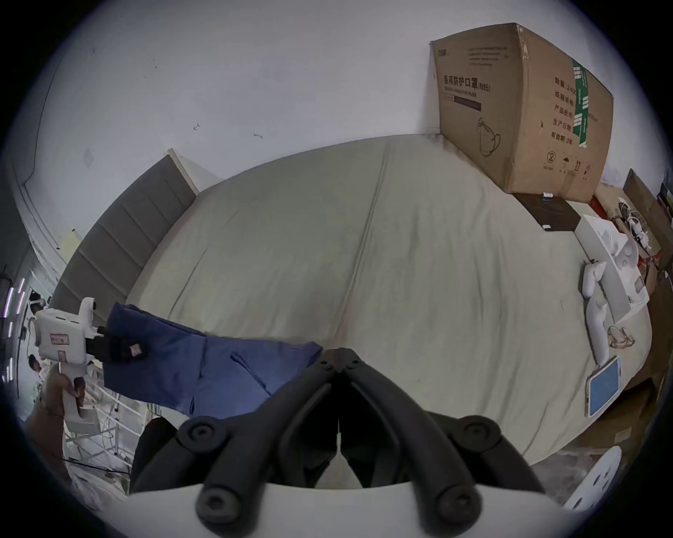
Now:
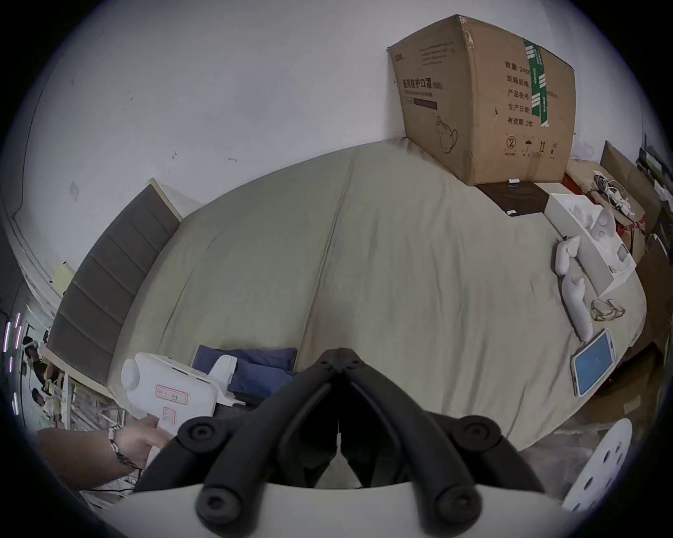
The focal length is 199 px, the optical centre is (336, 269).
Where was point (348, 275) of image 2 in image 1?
[387, 269]
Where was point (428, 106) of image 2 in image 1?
[471, 106]
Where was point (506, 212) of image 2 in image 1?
[541, 226]
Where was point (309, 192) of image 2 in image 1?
[341, 177]
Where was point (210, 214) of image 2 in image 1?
[229, 189]
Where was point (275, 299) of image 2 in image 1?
[303, 287]
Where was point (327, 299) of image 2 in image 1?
[363, 293]
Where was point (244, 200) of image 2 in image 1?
[268, 178]
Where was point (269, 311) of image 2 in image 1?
[295, 299]
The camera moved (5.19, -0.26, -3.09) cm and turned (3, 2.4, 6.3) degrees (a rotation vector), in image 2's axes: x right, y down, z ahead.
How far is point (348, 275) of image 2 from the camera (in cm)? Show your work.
Same point in image 1: (387, 269)
Lens distortion: small
With the camera's turn undone = (387, 269) rotated by (-3, -2.4, -6.3) degrees = (379, 274)
Shift in x = 379 - 348 = 31 px
Pixels from centre = 379 - 336 = 43 px
Depth = (focal length · move right - pixels from centre · move ahead) / shift = (199 · 5.19 - 43 · (-3.09)) / 31 = (1032.81 - (-132.87)) / 31 = 1165.68 / 31 = 37.6 cm
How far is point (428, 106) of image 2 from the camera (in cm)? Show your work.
Same point in image 1: (471, 106)
Lens distortion: too large to triangulate
Depth by eye ≈ 49.8 cm
